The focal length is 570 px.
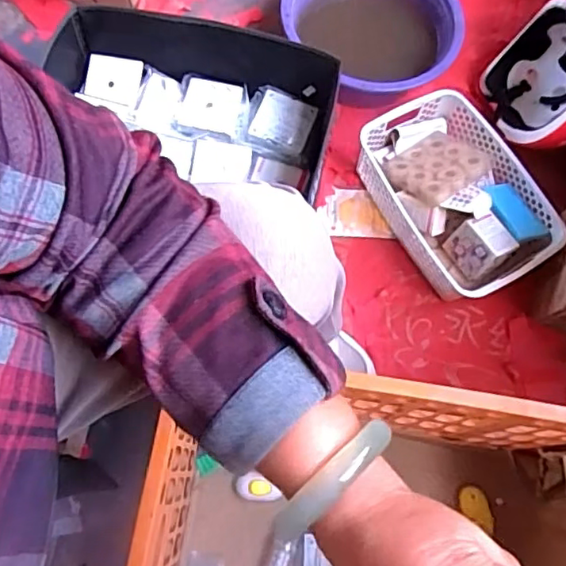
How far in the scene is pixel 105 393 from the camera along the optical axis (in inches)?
16.84

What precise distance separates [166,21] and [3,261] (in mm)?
657

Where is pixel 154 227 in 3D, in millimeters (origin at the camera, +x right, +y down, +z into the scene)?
(-69, -30, 299)

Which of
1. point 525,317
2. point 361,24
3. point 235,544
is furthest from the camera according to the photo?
point 361,24

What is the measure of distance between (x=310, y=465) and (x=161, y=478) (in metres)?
0.275

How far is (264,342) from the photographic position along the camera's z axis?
0.939 feet

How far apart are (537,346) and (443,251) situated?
18.5 centimetres

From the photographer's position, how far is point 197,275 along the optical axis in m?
0.295

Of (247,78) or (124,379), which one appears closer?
(124,379)

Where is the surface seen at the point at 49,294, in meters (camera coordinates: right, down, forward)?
(-0.129, 0.006, 0.310)

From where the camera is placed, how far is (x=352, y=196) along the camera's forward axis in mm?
908

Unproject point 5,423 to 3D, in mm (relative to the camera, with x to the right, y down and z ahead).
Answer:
(-132, 67, 272)

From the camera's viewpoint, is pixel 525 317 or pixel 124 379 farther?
pixel 525 317

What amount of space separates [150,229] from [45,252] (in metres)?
0.055

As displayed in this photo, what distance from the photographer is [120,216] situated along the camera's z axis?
29.2 cm

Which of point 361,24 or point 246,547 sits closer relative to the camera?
point 246,547

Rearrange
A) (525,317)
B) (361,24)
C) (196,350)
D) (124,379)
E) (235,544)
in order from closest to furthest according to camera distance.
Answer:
(196,350)
(124,379)
(235,544)
(525,317)
(361,24)

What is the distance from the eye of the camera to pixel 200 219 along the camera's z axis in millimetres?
313

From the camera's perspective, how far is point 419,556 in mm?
238

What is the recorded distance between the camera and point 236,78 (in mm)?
867

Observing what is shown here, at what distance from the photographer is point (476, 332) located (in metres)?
0.855

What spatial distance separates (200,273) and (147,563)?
0.321m

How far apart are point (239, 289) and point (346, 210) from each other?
0.623 meters
